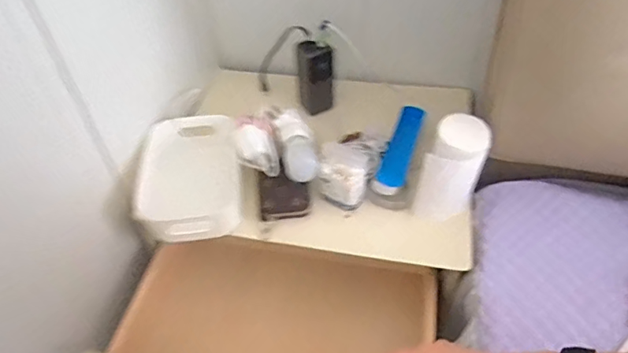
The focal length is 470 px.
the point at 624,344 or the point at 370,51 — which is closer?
the point at 624,344

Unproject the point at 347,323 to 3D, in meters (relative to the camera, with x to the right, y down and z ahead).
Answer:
(0.048, 0.213, 0.684)

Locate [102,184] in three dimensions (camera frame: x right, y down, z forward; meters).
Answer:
(-0.295, 0.011, 0.655)

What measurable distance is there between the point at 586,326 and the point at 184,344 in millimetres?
508

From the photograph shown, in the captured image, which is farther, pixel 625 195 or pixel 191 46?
pixel 191 46

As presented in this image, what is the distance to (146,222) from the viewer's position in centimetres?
64.7

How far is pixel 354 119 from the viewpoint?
2.771 ft

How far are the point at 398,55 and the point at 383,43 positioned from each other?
0.115 ft

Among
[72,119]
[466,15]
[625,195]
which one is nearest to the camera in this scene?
[72,119]

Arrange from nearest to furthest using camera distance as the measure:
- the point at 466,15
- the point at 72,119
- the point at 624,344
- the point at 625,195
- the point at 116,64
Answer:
the point at 624,344 → the point at 72,119 → the point at 625,195 → the point at 466,15 → the point at 116,64

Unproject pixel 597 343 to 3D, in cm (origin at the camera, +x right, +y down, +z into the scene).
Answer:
(31.6, 18.7, 52.7)

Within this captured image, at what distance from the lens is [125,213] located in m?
0.687

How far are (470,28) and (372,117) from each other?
216 millimetres

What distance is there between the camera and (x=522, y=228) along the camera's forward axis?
64.3cm

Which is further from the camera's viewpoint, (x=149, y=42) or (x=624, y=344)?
(x=149, y=42)

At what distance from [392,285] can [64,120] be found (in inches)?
19.52

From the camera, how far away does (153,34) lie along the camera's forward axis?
86.7 centimetres

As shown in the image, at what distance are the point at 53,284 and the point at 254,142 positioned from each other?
0.337 m

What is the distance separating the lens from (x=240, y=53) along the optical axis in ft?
3.053

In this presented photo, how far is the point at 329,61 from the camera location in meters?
0.801

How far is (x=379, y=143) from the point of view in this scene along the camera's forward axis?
782mm

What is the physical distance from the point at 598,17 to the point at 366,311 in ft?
1.556

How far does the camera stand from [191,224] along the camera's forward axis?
2.133 feet
